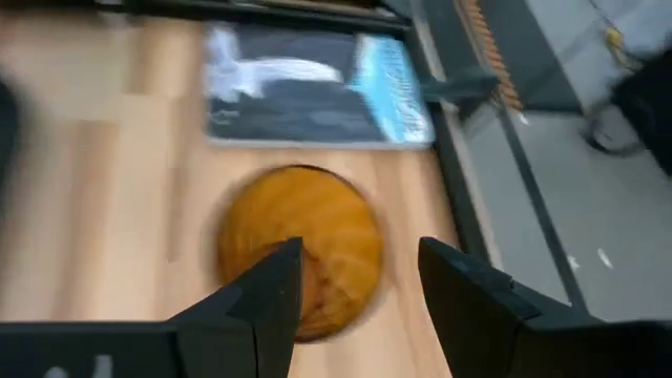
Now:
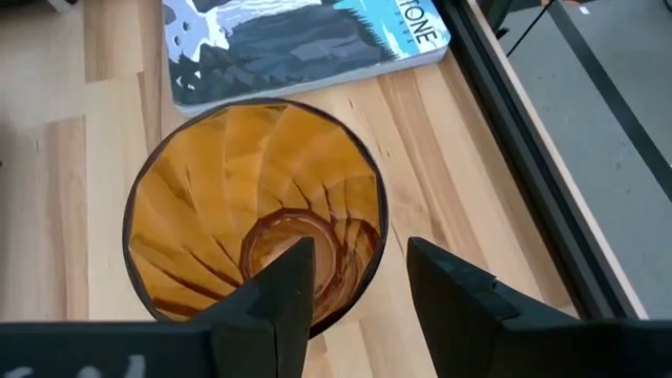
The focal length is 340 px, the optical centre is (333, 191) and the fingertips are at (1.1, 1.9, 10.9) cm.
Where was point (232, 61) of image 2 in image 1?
[259, 110]
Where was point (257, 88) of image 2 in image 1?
[277, 137]
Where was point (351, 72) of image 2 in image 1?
[353, 143]
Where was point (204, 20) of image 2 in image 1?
[238, 69]
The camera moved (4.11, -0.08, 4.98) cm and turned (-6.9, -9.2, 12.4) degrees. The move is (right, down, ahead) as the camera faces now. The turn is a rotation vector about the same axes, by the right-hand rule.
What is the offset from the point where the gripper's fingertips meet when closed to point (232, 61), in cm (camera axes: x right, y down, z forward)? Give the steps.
Match in image 1: (259, 110)
Lens distortion: small
With the camera's turn undone = (259, 110) rotated by (6.9, 9.2, -12.4) degrees = (293, 81)
Disparity in x = 293 - 232 = 61 px
Pixels from centre = 293 - 333 = -40 px
Depth = (focal length × move right - pixels from centre × move ahead) / disparity = (340 × 4.11 - (-40) × 4.98) / 61 = (1397.4 - (-199.2)) / 61 = 1596.6 / 61 = 26.2 cm
Right of the camera = (x - centre x) × depth / focal length = (232 - 333) × 26.2 / 340 = -7.8 cm
Down from the camera = (y - centre y) × depth / focal length = (61 - 191) × 26.2 / 340 = -10.0 cm
From the fingertips = (right, down, depth) - fingertips = (-7.8, -10.0, 26.2) - (1.1, 1.9, 10.9) = (-8.9, -11.9, 15.3) cm
Between the fingers? no
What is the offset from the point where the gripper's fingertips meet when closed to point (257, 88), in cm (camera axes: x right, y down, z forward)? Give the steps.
Match in image 1: (277, 137)
Lens distortion: small
With the camera's turn undone = (277, 137) rotated by (6.9, 9.2, -12.4) degrees = (316, 103)
Disparity in x = 316 - 257 = 59 px
Pixels from centre = 316 - 333 = -17 px
Depth = (focal length × move right - pixels from centre × move ahead) / disparity = (340 × 4.11 - (-17) × 4.98) / 59 = (1397.4 - (-84.66)) / 59 = 1482.06 / 59 = 25.1 cm
Right of the camera = (x - centre x) × depth / focal length = (257 - 333) × 25.1 / 340 = -5.6 cm
Down from the camera = (y - centre y) × depth / focal length = (88 - 191) × 25.1 / 340 = -7.6 cm
From the fingertips = (right, down, depth) - fingertips = (-5.6, -7.6, 25.1) - (1.1, 1.9, 10.9) = (-6.7, -9.5, 14.2) cm
Between the fingers? no
